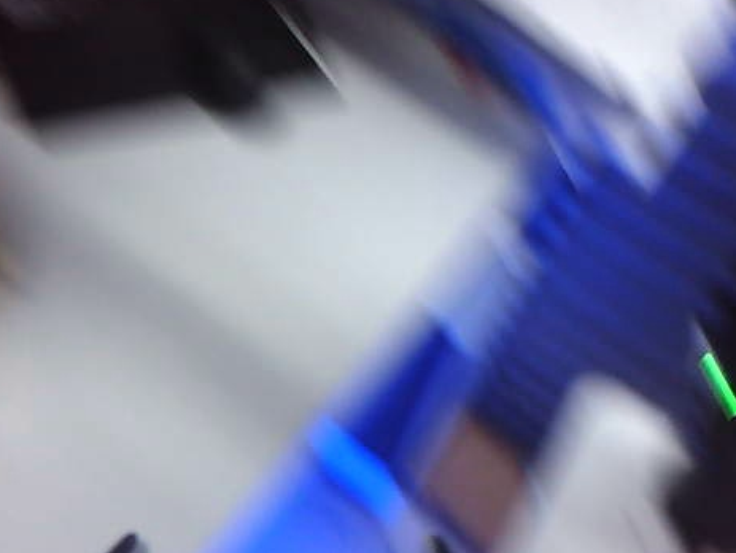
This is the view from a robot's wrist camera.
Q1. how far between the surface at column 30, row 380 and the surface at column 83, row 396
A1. 3.0 cm

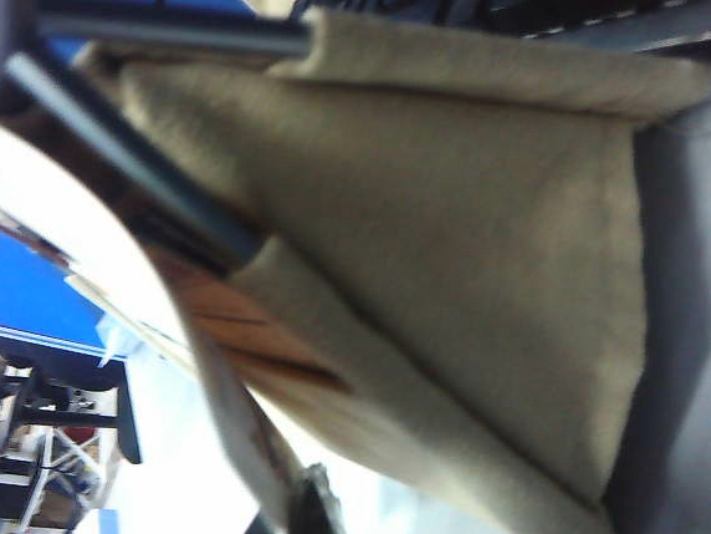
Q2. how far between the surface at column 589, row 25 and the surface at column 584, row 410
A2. 9.7 cm

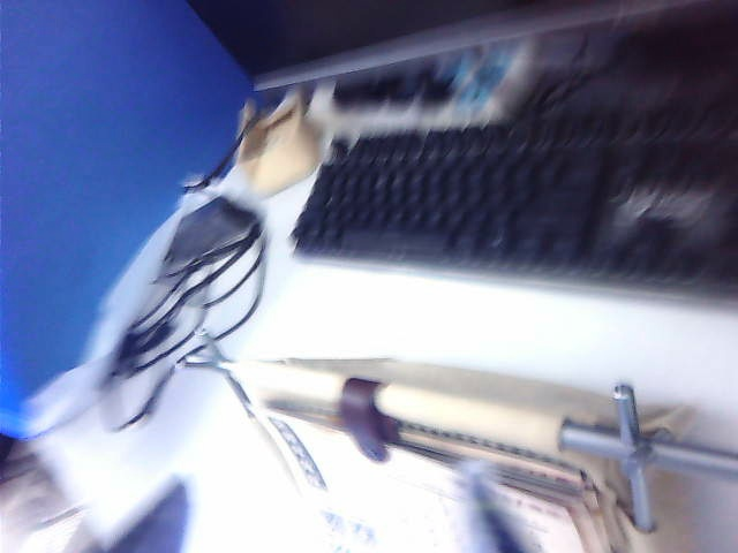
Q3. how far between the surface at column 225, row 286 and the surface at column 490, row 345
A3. 32.1 cm

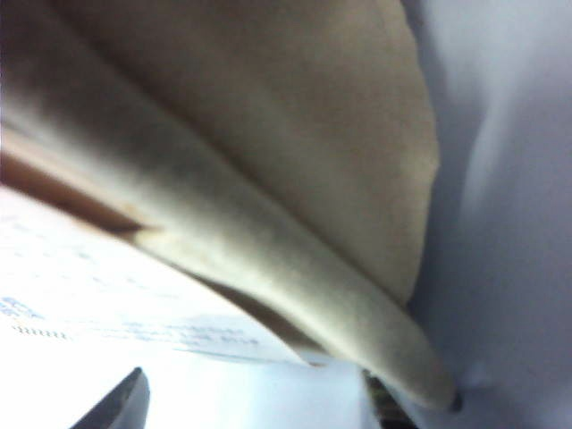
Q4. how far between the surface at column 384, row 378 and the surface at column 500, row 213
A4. 5.0 cm

